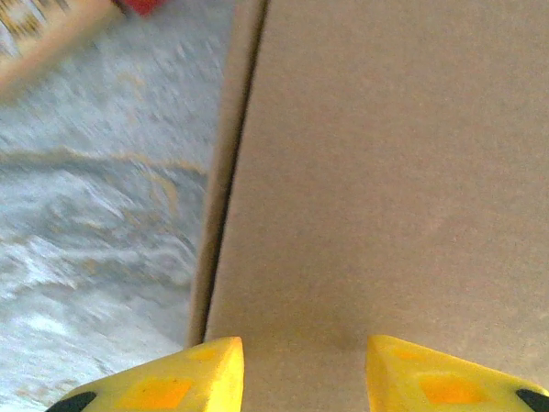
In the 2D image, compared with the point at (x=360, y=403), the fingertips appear higher.
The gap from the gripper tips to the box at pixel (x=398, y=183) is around 51 mm.
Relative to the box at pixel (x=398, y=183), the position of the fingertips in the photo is lower.
